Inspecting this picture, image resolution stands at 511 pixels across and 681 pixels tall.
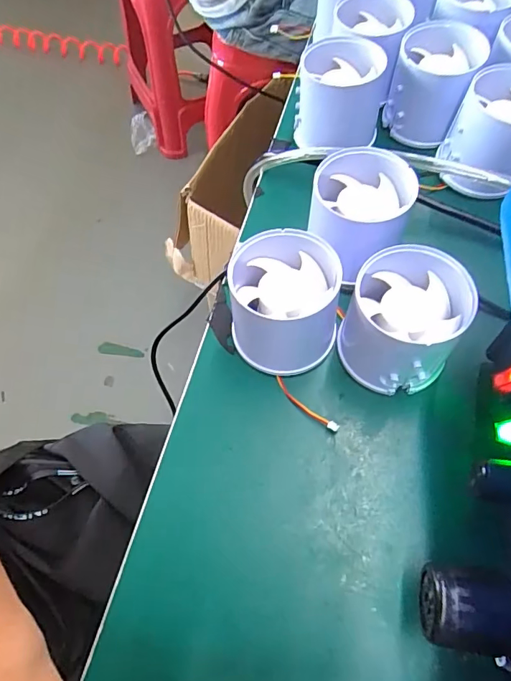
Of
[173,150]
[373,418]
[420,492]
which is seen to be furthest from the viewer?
[173,150]

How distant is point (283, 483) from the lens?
0.22 metres

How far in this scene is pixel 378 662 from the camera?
0.19 metres

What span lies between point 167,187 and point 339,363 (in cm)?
148.1

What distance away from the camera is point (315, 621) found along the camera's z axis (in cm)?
19.5

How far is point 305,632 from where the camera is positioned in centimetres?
19.4

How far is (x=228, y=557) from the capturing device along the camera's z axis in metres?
0.21

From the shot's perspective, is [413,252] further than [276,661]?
Yes

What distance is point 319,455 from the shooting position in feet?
0.74

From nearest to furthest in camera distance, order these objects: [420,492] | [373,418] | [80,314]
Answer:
[420,492] < [373,418] < [80,314]

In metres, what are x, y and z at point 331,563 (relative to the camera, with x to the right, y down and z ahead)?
(0.033, 0.096, 0.204)

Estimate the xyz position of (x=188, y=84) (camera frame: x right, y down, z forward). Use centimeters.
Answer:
(-22.3, -85.3, 157.0)

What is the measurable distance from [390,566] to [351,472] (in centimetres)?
4.2

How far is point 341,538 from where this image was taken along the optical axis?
209 mm

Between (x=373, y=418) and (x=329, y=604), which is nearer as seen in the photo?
(x=329, y=604)

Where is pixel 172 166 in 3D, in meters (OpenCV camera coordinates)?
(-0.258, -0.541, 1.467)

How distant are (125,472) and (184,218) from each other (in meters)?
0.51

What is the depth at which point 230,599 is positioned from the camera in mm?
202

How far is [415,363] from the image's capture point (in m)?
0.21

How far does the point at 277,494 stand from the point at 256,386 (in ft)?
0.18

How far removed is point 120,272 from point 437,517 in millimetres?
2015

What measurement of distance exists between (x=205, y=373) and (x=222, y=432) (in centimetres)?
3.4

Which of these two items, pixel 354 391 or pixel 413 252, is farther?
pixel 354 391
